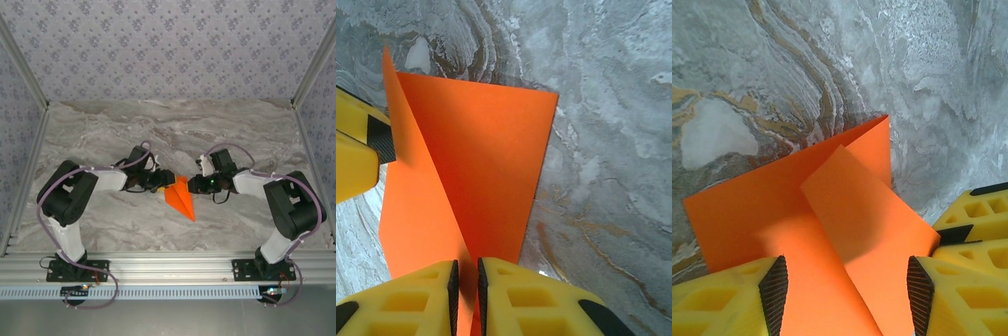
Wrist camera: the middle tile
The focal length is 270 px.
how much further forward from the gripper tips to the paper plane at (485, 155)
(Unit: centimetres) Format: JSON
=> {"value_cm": 3.8}
